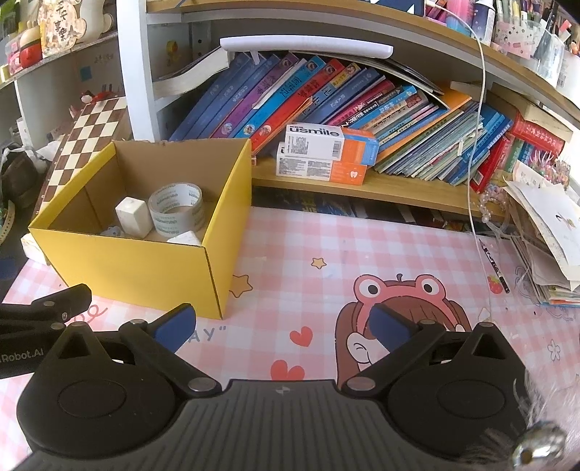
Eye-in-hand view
* **distant one of the box @ <145, 268>, pixel <214, 36>:** Pixel <214, 36>.
* **pixel <239, 22> z-depth:** 0.450 metres.
* **depth at the pen @ <494, 264>:** 0.372 metres.
* **closer to camera (pixel <280, 264> vs pixel <183, 25>):** Pixel <280, 264>.
* **distance camera to pixel <308, 310>:** 0.308 metres.
* **depth to pixel <239, 168>:** 0.307 metres.
* **pixel <68, 241> z distance from camera:** 0.220 metres.
